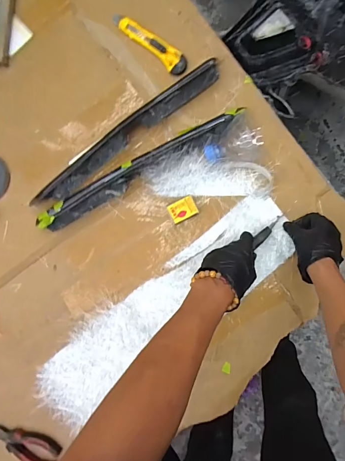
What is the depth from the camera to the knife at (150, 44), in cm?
59.2
